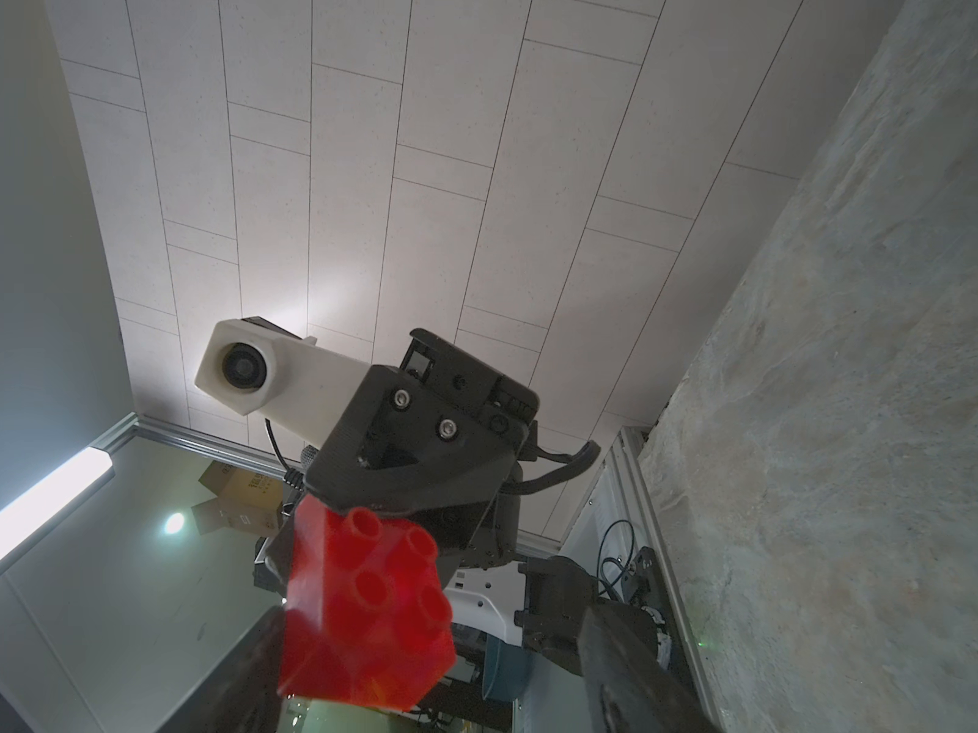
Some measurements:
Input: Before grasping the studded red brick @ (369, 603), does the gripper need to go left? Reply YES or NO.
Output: YES
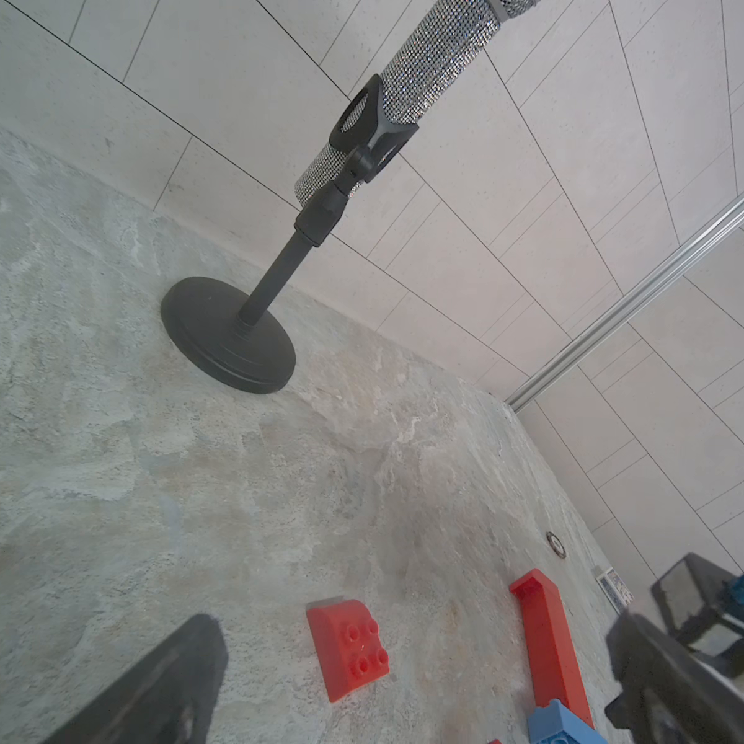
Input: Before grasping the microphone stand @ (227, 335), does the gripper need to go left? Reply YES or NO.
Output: YES
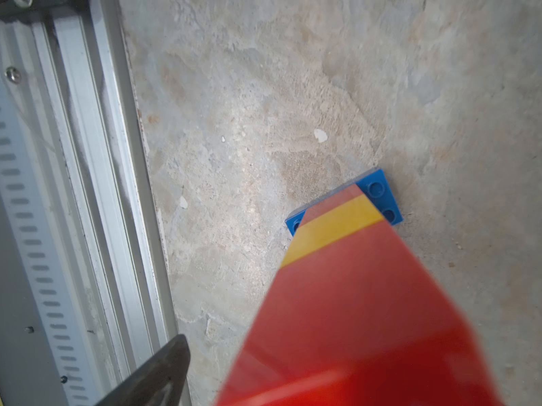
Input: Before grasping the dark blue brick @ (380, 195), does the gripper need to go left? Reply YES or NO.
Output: NO
